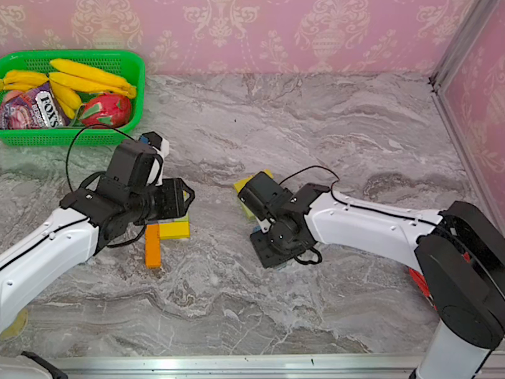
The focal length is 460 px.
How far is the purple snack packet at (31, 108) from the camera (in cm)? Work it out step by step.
Endpoints: (0, 112), (62, 103)
True span ≈ 13.9 cm
Span in pixels = √((62 − 0)² + (112 − 103)²) = 63 px
Depth = focal length × true span / span in pixels = 460 × 13.9 / 63 = 101.5 cm
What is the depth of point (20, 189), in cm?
103.0
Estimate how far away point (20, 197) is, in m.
1.014
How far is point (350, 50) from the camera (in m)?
1.186
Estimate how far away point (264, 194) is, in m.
0.745
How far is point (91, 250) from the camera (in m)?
0.593
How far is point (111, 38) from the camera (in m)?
1.158
